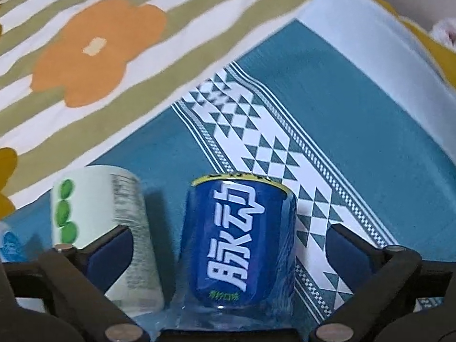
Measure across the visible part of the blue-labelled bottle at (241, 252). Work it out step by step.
Actual span ≈ 5.7 cm
Endpoints: (182, 250), (293, 254)
Apparent span = √((293 - 182)² + (254 - 250)²) = 111 px
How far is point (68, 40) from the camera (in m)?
0.631
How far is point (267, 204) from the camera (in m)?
0.172
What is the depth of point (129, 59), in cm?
57.4
